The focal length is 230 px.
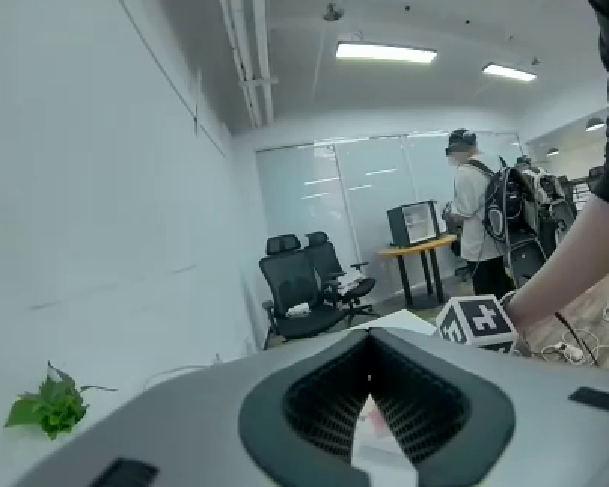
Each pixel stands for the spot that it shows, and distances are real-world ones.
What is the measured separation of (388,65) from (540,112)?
11.753 ft

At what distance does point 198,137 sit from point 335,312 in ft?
5.828

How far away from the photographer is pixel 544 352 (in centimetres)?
94.3

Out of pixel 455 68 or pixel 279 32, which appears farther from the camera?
pixel 455 68

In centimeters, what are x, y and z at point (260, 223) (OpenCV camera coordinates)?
(-55.4, -23.8, 287.1)

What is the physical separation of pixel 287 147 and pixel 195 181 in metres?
1.743

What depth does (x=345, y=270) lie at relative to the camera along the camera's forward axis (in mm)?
3021

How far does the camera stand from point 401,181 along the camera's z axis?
10.049ft

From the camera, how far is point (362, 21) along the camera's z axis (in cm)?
188.9

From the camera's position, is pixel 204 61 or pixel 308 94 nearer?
pixel 204 61

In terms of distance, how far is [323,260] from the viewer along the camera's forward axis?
2746mm

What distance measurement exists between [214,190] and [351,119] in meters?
2.236

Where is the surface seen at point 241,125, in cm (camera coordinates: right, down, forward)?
(-89.3, -154.2, 286.8)

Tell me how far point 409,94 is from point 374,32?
1325 millimetres

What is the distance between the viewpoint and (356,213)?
3.033 metres

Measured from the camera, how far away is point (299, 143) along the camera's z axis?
2932 millimetres

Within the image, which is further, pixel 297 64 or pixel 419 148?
pixel 419 148

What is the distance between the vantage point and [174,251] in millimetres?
1100

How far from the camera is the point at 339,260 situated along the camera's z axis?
303.4 centimetres

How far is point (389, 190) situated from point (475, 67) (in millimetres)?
2808

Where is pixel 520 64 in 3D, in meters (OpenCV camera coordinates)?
(3.622, -3.197, 2.092)
